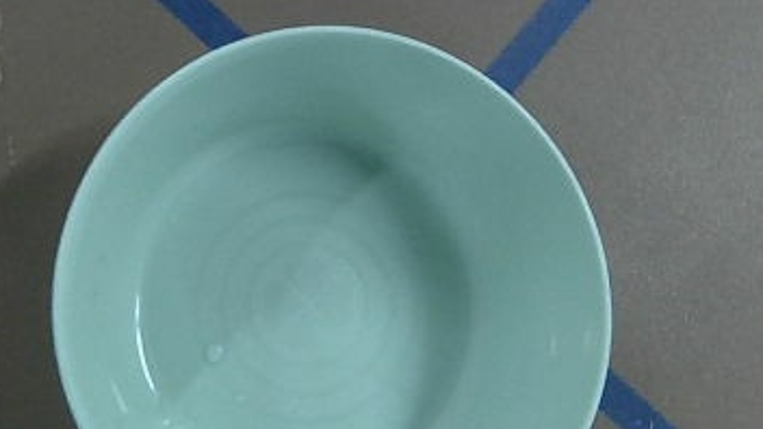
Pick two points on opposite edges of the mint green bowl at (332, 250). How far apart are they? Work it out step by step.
Physical size ≈ 12.0 cm
Opposite edges: (54, 283), (604, 256)
Size in pixels = √((604 − 54)² + (283 − 256)²) = 551 px
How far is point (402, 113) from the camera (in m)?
0.244
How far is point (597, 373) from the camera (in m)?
0.217
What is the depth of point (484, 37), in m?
0.279
